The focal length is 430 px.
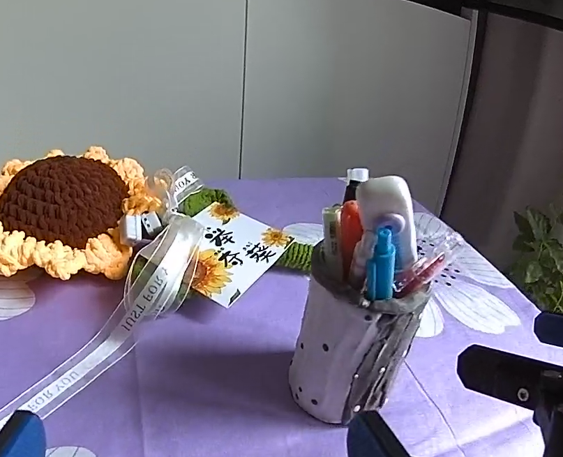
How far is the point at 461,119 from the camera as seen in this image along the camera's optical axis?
95.8cm

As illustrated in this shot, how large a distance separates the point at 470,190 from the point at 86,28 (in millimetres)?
915

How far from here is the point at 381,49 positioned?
79.8cm

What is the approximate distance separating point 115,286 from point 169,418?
15.0 cm

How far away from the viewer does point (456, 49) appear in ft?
2.822

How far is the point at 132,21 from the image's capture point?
606 millimetres

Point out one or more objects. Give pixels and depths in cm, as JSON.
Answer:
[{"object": "crocheted sunflower", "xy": [61, 221], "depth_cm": 33.1}, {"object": "white ribbon", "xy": [123, 326], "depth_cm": 29.1}, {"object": "card", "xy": [235, 256], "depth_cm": 36.2}]

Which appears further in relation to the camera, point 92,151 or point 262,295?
point 92,151

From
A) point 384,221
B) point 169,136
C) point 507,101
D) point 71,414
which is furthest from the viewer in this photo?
point 507,101

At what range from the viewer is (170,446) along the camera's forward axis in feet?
0.714

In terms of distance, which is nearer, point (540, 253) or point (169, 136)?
point (540, 253)

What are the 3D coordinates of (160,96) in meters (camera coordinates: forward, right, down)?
(0.685, -0.194, -0.229)

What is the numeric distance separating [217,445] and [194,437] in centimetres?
1.5

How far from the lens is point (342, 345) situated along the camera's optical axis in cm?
22.3

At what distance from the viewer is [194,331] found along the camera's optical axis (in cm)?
31.0

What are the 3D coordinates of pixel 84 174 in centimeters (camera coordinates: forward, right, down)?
(36.4, -17.7, -5.4)

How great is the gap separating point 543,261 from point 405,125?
16.70 inches

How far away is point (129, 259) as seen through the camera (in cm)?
35.4
